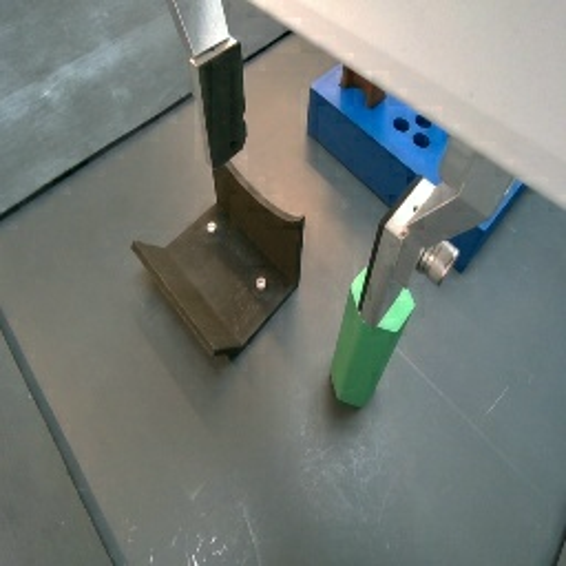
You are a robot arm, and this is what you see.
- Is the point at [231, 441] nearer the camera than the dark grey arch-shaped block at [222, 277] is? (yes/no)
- Yes
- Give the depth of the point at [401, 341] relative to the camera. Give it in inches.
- Relative to the camera, the point at [401, 341] sits at a depth of 12.5 in.
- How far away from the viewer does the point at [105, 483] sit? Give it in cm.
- From where the picture was taken, the point at [105, 483] is about 26.3 cm away.
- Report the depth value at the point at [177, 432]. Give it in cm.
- The point at [177, 432] lies at roughly 28.0 cm from the camera.
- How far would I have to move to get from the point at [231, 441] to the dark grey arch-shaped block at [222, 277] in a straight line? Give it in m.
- The Euclidean distance from the point at [231, 441] to the dark grey arch-shaped block at [222, 277] measures 0.118 m.
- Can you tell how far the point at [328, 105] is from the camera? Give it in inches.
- The point at [328, 105] lies at roughly 15.6 in from the camera.
